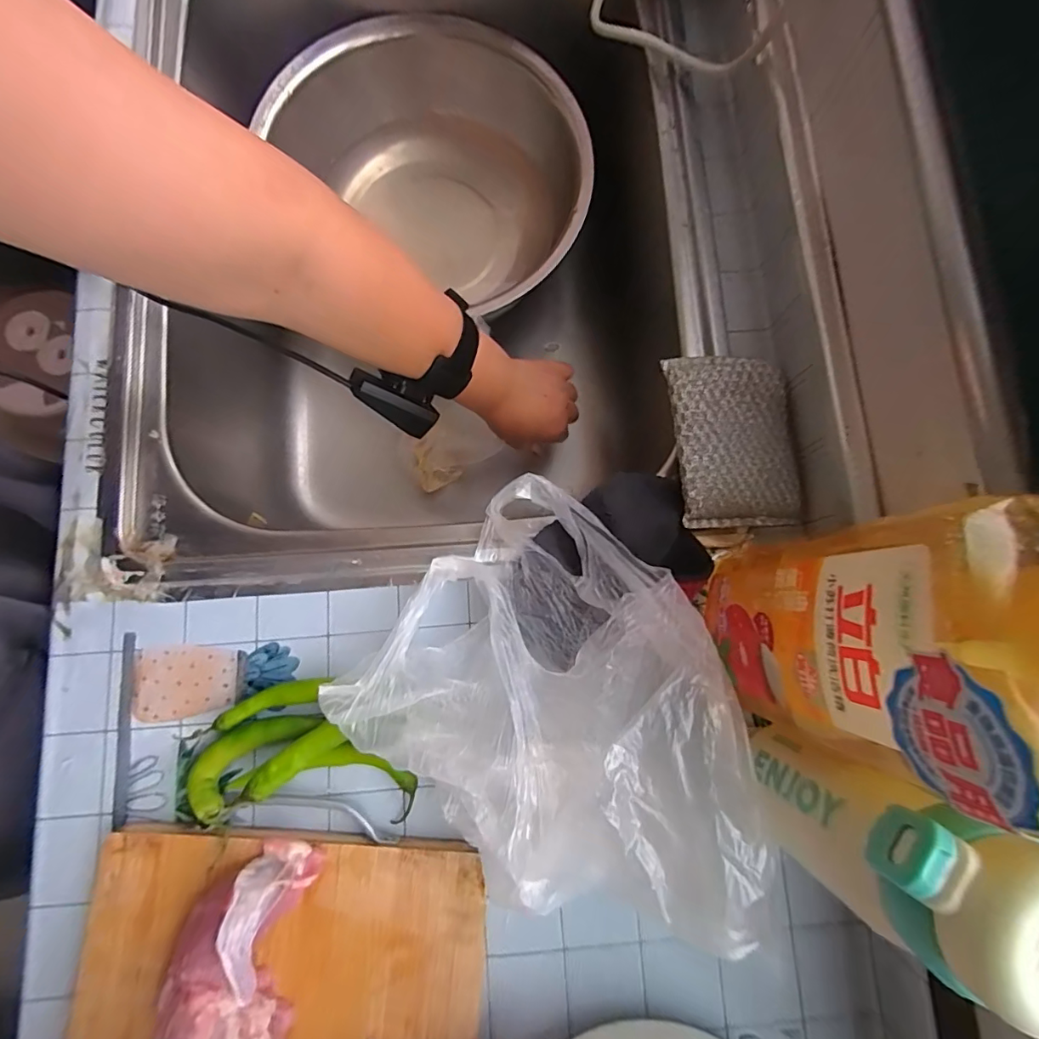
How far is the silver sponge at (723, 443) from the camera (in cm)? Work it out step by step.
Edge pixels: (720, 356), (746, 528)
Physical size ≈ 12.2 cm
Size in pixels = sqrt((746 - 720)^2 + (528 - 356)^2) = 174 px
Focal length ≈ 500 px
Depth = focal length * physical size / size in pixels = 500 * 12.2 / 174 = 35.1 cm
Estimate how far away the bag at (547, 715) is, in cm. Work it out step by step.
Edge pixels: (425, 575), (773, 923)
Physical size ≈ 28.8 cm
Size in pixels = sqrt((773 - 425)^2 + (923 - 575)^2) = 492 px
Depth = focal length * physical size / size in pixels = 500 * 28.8 / 492 = 29.3 cm
